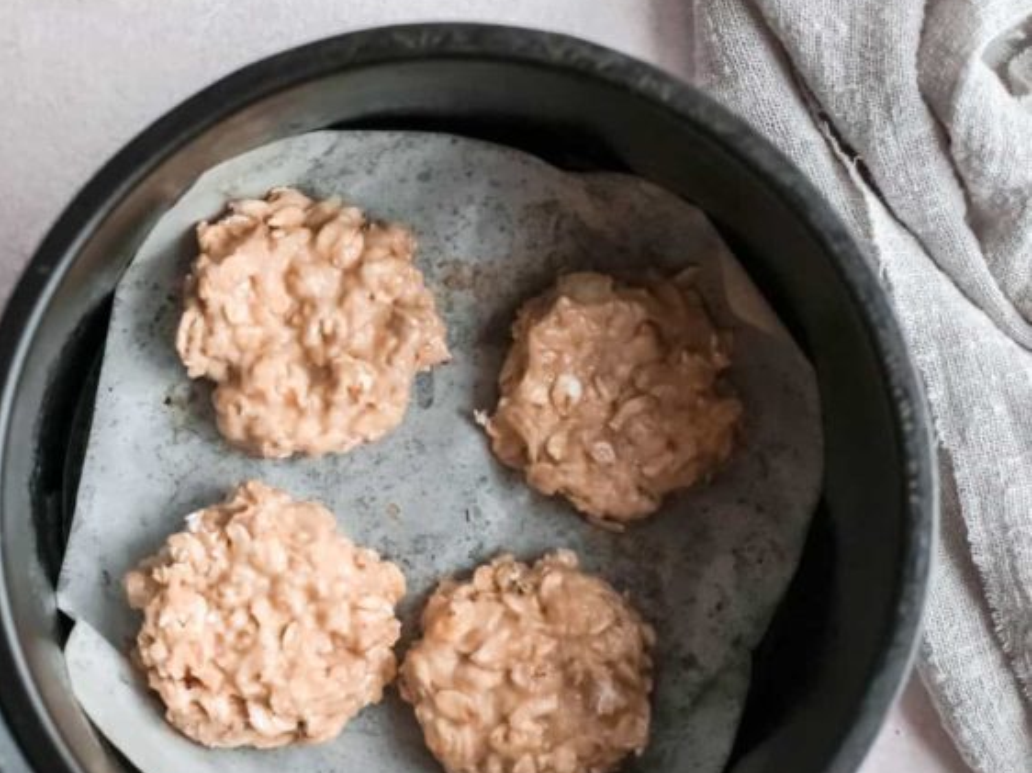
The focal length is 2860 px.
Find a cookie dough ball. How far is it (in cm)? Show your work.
Location: (265, 623)
Endpoints: (133, 606), (399, 628)
Size in the image = √((399 - 133)² + (628 - 606)²) = 267 px
Physical size ≈ 6.8 cm
Depth = focal length × physical size / size in the image = 2860 × 6.8 / 267 = 72.8 cm
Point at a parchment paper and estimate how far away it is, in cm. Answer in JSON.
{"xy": [450, 526], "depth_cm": 76.1}
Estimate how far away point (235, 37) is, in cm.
78.9
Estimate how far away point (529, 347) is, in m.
0.736
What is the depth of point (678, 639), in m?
0.751
